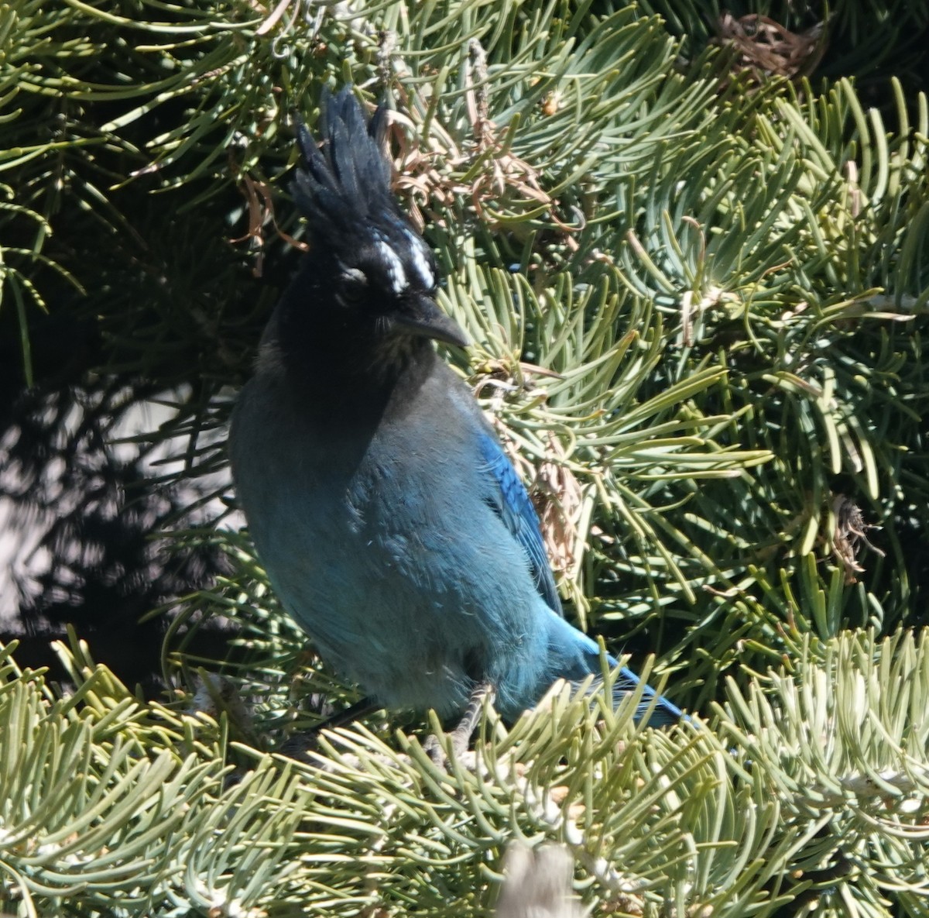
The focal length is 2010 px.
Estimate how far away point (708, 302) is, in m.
0.598
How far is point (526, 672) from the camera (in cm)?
66.0
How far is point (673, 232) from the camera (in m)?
0.599
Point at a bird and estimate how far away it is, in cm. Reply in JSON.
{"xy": [391, 466], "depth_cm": 63.5}
